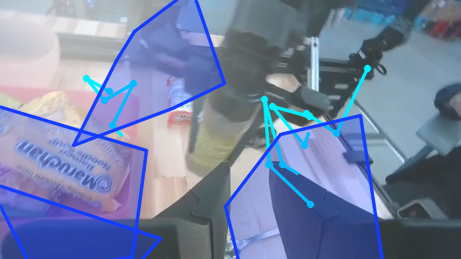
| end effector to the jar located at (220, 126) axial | 7.9 centimetres. |
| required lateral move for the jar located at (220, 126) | Left. |
